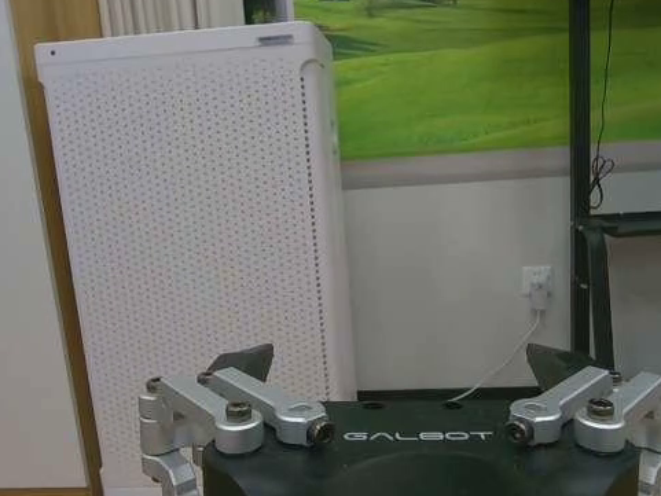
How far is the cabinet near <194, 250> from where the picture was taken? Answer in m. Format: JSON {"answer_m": 1.125}
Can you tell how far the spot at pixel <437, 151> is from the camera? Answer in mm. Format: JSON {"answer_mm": 1515}
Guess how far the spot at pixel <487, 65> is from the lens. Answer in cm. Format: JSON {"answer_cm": 144.2}
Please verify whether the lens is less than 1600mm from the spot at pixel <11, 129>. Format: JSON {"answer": true}
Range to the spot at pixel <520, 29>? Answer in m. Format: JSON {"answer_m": 1.410}
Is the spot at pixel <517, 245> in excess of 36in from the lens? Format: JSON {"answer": true}
